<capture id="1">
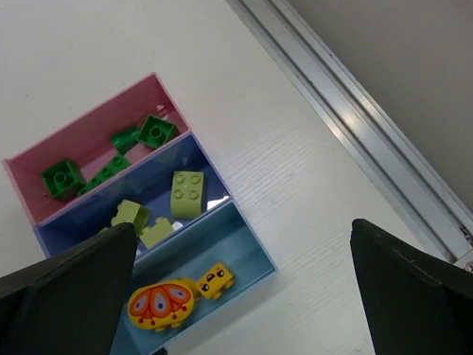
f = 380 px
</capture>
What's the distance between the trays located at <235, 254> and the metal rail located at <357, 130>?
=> about 19.6 cm
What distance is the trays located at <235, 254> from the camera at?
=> about 38.4 cm
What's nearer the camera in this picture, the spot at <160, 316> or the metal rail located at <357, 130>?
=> the spot at <160, 316>
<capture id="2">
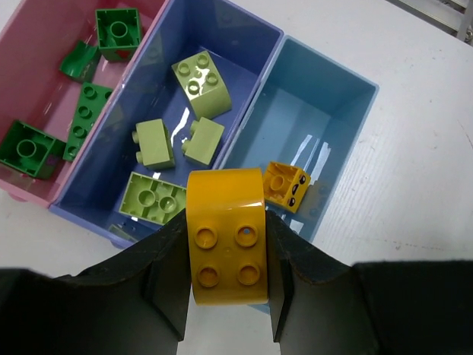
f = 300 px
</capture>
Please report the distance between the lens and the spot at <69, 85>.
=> about 24.2 cm
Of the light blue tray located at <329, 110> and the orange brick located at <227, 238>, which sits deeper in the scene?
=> the light blue tray
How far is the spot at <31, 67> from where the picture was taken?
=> about 20.4 cm
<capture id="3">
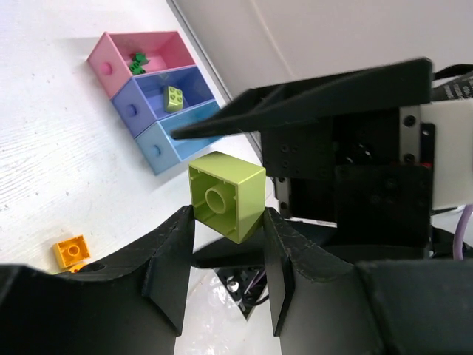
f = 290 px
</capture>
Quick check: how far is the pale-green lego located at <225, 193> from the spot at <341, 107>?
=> about 7.1 cm
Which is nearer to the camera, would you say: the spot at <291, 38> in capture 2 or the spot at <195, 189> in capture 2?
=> the spot at <195, 189> in capture 2
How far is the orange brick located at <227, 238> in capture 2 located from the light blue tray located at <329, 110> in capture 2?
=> about 18.4 cm
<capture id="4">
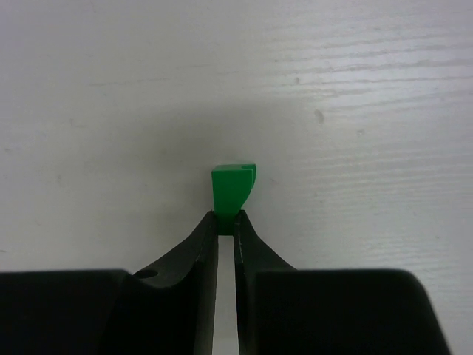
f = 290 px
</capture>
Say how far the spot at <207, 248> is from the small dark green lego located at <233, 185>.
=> about 4.1 cm
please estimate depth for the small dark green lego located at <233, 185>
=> about 13.1 cm
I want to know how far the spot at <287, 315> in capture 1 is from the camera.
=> about 36.9 cm
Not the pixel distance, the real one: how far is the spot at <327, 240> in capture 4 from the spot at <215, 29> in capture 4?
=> about 11.8 cm
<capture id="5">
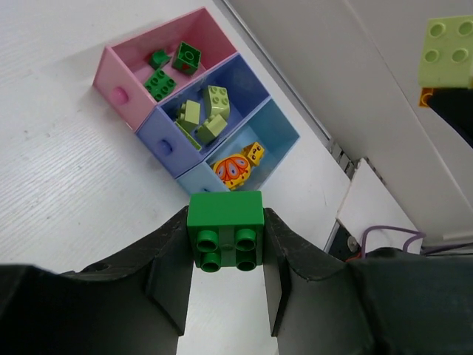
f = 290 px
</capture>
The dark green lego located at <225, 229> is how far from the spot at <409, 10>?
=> about 51.4 cm
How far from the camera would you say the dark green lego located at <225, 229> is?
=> about 12.0 cm
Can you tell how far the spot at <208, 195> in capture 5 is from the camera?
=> about 13.1 cm
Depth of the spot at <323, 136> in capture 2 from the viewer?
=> about 26.3 cm
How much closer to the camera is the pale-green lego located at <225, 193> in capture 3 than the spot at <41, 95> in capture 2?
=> 9.6 cm
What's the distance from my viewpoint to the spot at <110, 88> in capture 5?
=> about 32.6 cm
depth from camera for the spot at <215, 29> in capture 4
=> about 13.6 cm
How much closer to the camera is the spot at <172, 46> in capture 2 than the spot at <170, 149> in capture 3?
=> 23.3 cm
